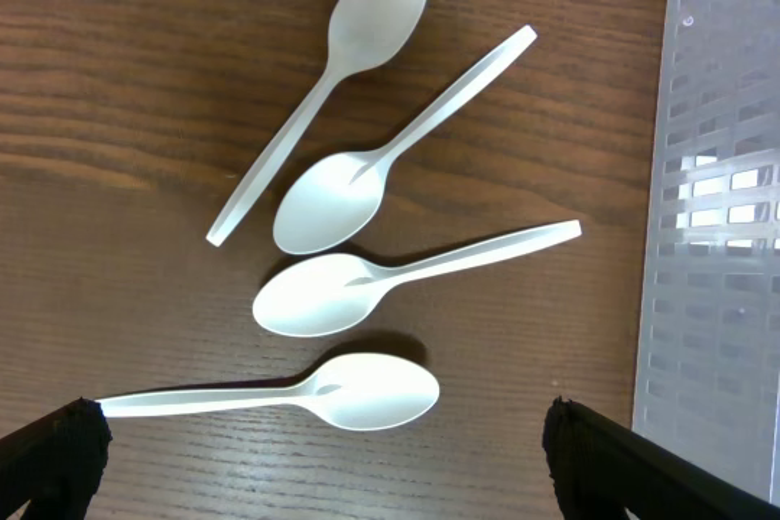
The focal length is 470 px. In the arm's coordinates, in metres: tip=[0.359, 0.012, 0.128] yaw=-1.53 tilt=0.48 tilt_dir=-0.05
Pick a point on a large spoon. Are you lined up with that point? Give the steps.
Large spoon: at (367, 392)
Going straight down, the gripper lands at: (306, 337)
Offset right in the image: about 0.030 m
Offset up in the image: about -0.025 m
Image right, in the arm's axes = (cos(yaw), sin(yaw)) = (cos(-1.53), sin(-1.53)) = (0.041, -0.999)
Image up, in the arm's axes = (-sin(yaw), cos(yaw)) = (0.999, 0.041)
Move = offset right * image right + offset up * image up = 0.030 * (0.041, -0.999) + (-0.025) * (0.999, 0.041) = (-0.024, -0.031) m
New position = tip + move = (0.359, 0.012) + (-0.024, -0.031) = (0.335, -0.019) m
Length of the move = sqrt((-0.024)^2 + (-0.031)^2) = 0.039 m
Lined up (within 0.02 m)? 0.039 >= 0.02, so no
